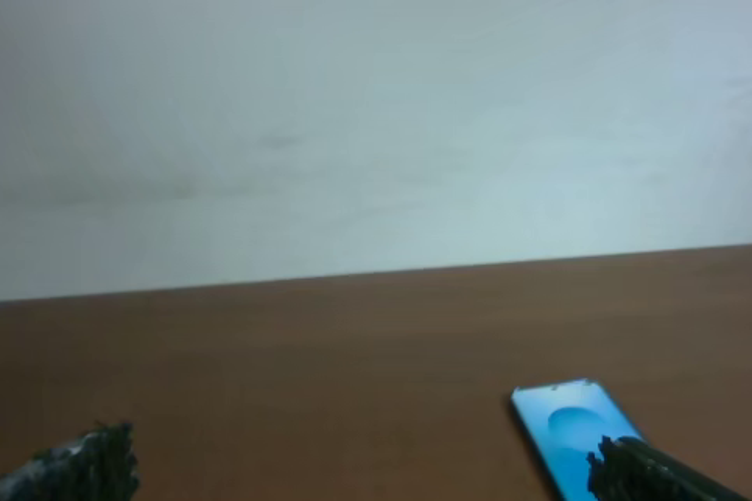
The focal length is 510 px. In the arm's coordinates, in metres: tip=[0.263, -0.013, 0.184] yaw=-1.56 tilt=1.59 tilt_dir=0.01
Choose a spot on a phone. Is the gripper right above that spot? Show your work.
Phone: at (569, 411)
Going straight down, the gripper lands: below the picture
Error right in the picture ≈ 0.135 m
Error up in the picture ≈ 0.233 m
Picture right, in the arm's axes = (cos(yaw), sin(yaw)) = (cos(-1.56), sin(-1.56)) = (0.011, -1.000)
Picture up, in the arm's axes = (-sin(yaw), cos(yaw)) = (1.000, 0.011)
Move = error right × picture right + error up × picture up = 0.135 × (0.011, -1.000) + 0.233 × (1.000, 0.011) = (0.234, -0.132) m
Target = tip + move = (0.263, -0.013) + (0.234, -0.132) = (0.497, -0.145) m
Distance to move = √(0.234² + (-0.132)²) = 0.269 m
Lined up (within 0.02 m)? 0.269 ≥ 0.02, so no
